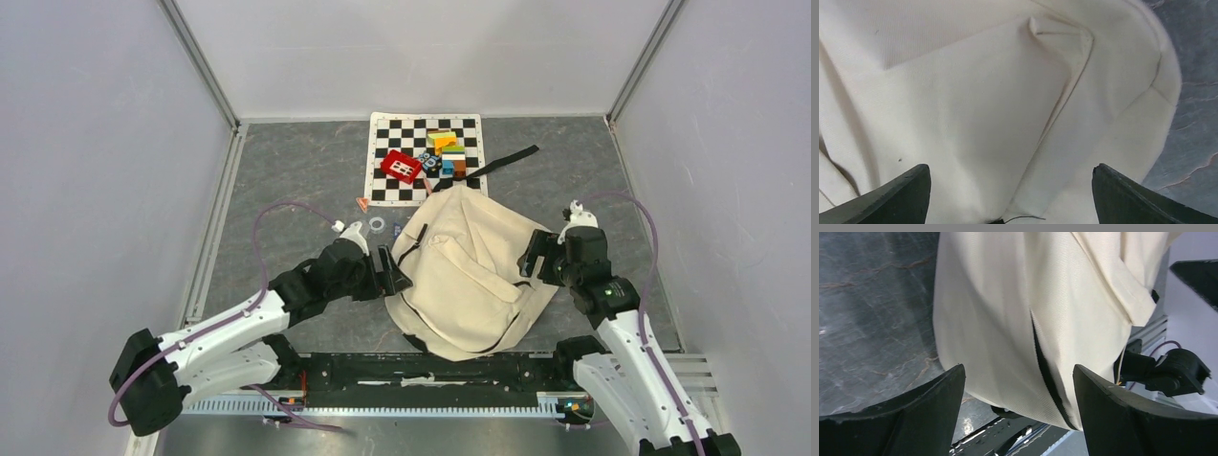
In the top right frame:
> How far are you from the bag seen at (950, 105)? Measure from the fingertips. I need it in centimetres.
About 4.8 centimetres.
